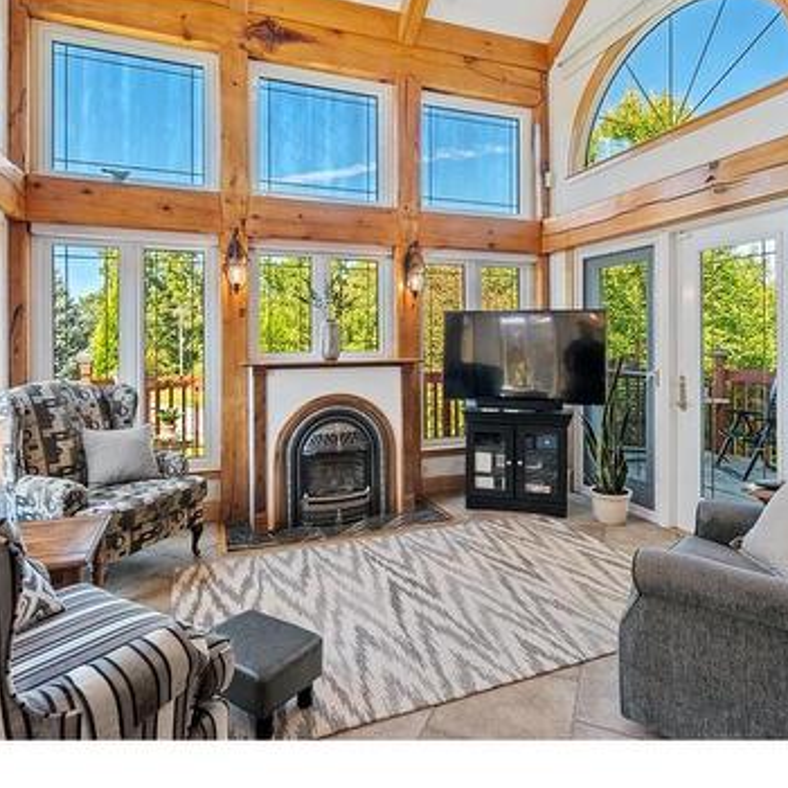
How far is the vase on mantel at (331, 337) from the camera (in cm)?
452.3
